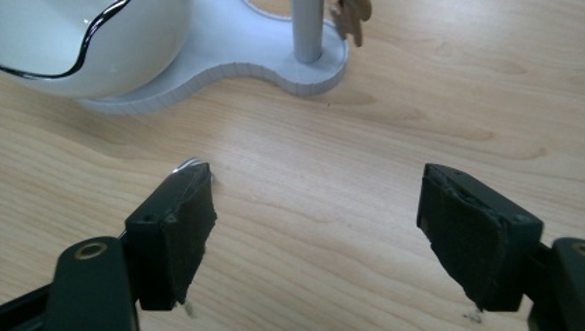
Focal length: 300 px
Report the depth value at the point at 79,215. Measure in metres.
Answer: 0.206 m.
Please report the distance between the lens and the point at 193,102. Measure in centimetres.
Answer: 22.6 cm.
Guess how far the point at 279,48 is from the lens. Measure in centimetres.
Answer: 21.8 cm.
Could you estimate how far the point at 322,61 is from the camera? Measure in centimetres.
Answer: 21.3 cm.
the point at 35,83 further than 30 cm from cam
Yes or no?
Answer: No.
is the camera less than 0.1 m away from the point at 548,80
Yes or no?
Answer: No.
